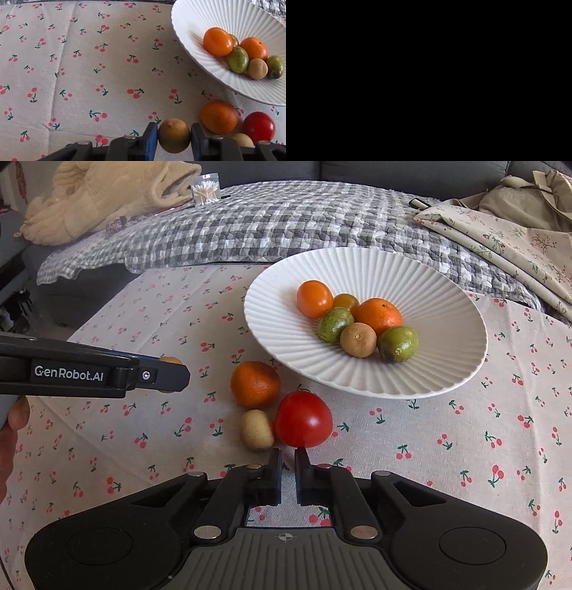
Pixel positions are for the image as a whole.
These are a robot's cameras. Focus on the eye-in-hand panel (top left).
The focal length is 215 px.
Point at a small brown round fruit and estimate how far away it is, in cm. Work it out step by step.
Location: (173, 135)
Endpoints: (174, 118), (174, 153)
Size in pixels = 153 − 118 = 35 px
Real size ≈ 2.4 cm
Depth = focal length × real size / size in pixels = 215 × 2.4 / 35 = 14.7 cm
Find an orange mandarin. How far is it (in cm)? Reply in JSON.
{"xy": [219, 117], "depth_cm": 19.6}
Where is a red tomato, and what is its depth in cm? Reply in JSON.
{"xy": [259, 127], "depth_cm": 20.1}
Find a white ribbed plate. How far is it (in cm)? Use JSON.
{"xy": [264, 28], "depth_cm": 32.8}
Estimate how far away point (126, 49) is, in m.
0.261
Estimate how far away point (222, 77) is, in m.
0.216
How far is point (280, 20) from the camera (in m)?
0.385
